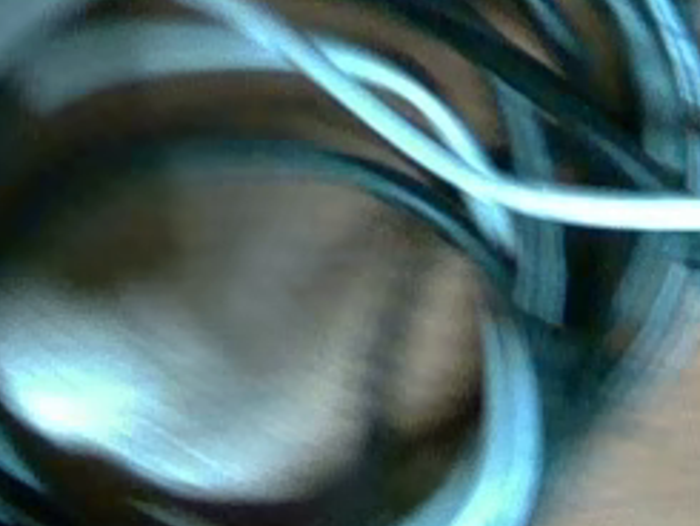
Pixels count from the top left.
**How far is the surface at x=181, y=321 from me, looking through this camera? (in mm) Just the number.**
129

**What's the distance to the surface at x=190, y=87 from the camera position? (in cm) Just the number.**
12.0

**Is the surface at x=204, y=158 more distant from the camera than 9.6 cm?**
Yes

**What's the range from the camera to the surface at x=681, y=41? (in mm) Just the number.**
126

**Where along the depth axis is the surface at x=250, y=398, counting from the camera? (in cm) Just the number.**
13.7

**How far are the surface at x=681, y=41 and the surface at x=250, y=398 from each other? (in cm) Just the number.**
7.5

